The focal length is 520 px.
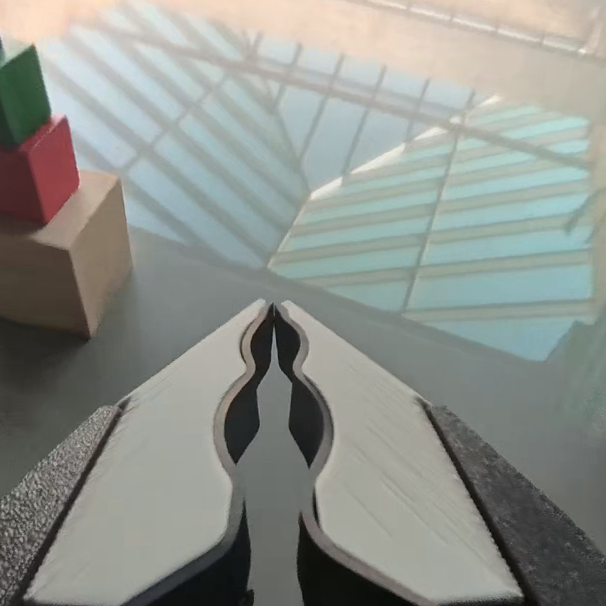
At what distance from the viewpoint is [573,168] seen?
1.302 ft

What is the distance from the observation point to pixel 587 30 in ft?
2.043

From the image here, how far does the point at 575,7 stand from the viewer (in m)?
0.675

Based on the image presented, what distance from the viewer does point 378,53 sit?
1.634ft

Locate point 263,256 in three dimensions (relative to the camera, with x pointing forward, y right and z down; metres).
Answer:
(0.283, -0.022, -0.023)

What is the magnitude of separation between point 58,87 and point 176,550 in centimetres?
39.5

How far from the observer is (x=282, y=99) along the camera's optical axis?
0.411 meters

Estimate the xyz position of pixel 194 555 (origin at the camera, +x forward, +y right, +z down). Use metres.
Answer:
(0.065, -0.015, 0.034)

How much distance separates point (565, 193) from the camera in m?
0.372

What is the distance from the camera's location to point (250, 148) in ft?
1.169

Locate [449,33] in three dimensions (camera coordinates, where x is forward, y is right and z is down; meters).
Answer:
(0.556, 0.143, -0.262)

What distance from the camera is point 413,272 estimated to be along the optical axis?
29.0 centimetres

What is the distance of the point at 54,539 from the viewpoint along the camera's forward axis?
2.62 inches
